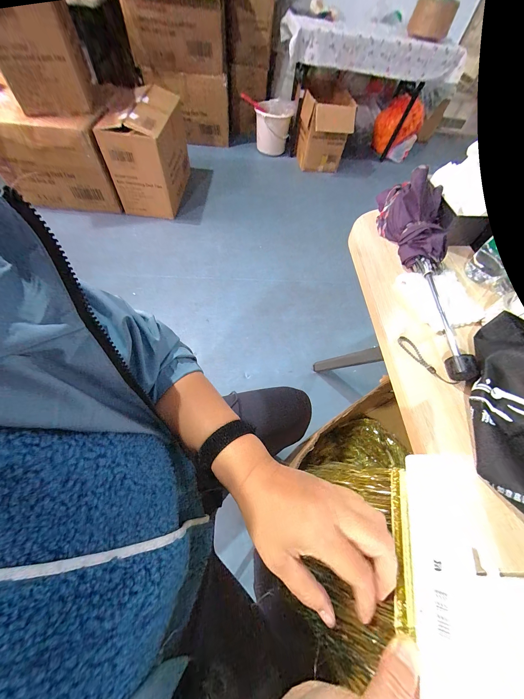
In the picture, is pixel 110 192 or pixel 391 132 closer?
pixel 110 192

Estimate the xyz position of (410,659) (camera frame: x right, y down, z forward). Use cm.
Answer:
(10.1, 21.2, 16.6)

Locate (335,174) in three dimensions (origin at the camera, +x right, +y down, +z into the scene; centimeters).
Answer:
(63.2, -150.7, 209.2)

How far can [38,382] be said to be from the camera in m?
0.149

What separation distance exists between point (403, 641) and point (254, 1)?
2034 millimetres

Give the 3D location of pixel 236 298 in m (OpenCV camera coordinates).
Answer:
(-0.149, -0.293, 1.395)

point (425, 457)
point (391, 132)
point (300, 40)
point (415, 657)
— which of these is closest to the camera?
point (415, 657)

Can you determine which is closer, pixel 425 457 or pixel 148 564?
pixel 148 564

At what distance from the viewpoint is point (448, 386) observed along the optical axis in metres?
0.380

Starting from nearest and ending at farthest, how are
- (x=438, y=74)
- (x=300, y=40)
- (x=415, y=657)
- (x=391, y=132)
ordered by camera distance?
(x=415, y=657) → (x=300, y=40) → (x=438, y=74) → (x=391, y=132)

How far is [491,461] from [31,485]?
464 mm

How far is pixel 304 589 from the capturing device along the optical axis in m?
0.199

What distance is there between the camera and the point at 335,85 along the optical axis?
6.385ft

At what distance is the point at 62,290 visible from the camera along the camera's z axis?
0.160 m

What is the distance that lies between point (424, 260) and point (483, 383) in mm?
261

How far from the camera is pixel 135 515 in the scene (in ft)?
0.617

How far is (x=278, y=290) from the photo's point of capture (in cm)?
146.0

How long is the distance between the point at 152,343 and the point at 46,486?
0.545 ft

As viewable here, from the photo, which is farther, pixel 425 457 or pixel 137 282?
pixel 137 282

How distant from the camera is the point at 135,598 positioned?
0.161 m

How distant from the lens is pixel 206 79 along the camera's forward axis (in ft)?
5.722

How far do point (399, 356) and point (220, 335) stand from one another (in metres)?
0.972
